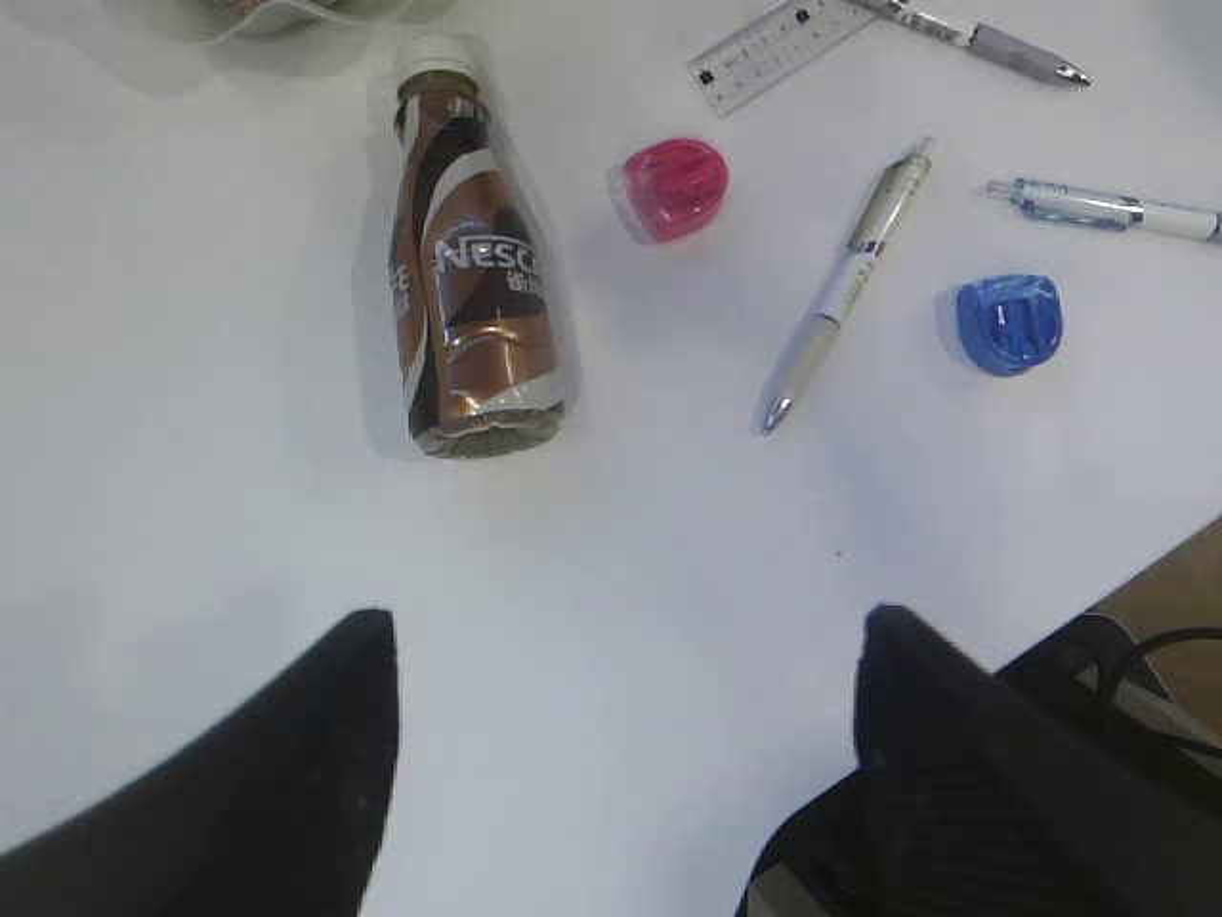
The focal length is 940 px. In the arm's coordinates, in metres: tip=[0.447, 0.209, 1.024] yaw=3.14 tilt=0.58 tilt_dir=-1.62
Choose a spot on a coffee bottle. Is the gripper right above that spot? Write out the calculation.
Coffee bottle: pixel (478, 342)
Where the gripper would land: (602, 643)
Error right in the image: about -0.045 m
Error up in the image: about 0.103 m
Image right, in the arm's axes = (cos(yaw), sin(yaw)) = (cos(3.14), sin(3.14)) = (-1.000, 0.002)
Image up, in the arm's axes = (-sin(yaw), cos(yaw)) = (-0.002, -1.000)
Move = error right * image right + error up * image up = -0.045 * (-1.000, 0.002) + 0.103 * (-0.002, -1.000) = (0.045, -0.103) m
Goal = tip + move = (0.447, 0.209) + (0.045, -0.103) = (0.492, 0.106) m
Distance to move = sqrt(0.045^2 + (-0.103)^2) = 0.112 m
Lined up (within 0.02 m)? 0.112 >= 0.02, so no
